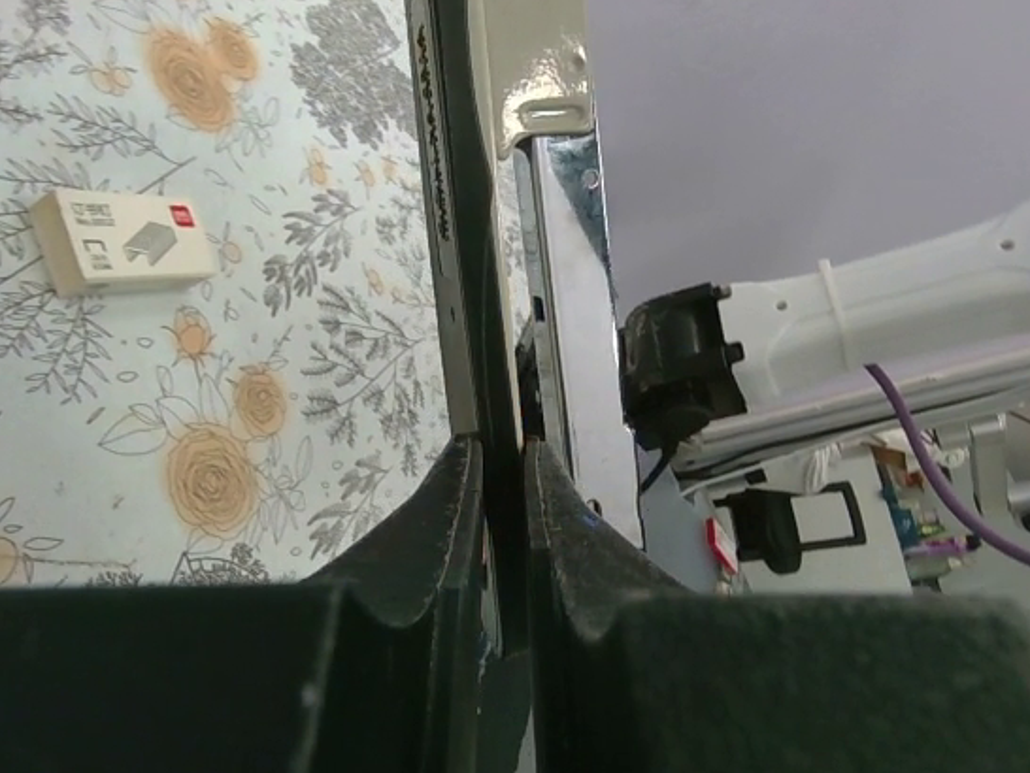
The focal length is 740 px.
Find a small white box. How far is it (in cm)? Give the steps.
Pixel: (106, 242)
Endpoints: (40, 244), (204, 231)
Size in the image = √((204 − 40)² + (244 − 231)²) = 165 px
Actual size ≈ 5.5 cm
Depth = focal length × actual size / size in the image = 740 × 5.5 / 165 = 24.7 cm
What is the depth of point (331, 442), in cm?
32.9
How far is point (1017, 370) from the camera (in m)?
0.632
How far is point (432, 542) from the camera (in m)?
0.091
